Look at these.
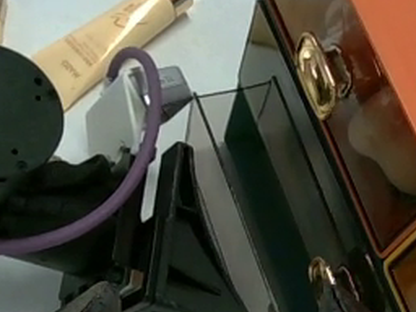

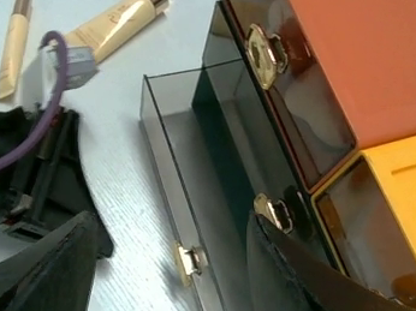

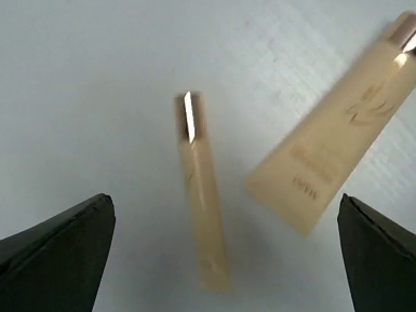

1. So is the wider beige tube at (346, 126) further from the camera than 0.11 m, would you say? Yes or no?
Yes.
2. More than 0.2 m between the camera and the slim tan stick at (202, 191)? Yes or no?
Yes.
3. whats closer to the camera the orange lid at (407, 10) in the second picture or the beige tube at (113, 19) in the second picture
The orange lid.
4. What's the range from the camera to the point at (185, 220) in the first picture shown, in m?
0.361 m.
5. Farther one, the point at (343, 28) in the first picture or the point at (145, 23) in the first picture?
The point at (145, 23) in the first picture.
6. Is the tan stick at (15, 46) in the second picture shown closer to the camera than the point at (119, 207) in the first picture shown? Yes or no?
No.
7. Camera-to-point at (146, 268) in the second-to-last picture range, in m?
0.418 m.
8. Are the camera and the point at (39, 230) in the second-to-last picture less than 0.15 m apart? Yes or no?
No.
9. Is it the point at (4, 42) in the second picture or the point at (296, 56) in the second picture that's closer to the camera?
The point at (296, 56) in the second picture.
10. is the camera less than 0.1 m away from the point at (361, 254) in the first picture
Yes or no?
No.
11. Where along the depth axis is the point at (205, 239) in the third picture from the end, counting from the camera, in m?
0.361 m.
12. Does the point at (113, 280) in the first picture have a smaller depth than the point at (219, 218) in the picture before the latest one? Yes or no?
Yes.
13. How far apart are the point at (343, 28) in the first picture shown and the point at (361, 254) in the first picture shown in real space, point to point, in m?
0.109 m.
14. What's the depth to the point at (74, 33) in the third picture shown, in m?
0.282 m.
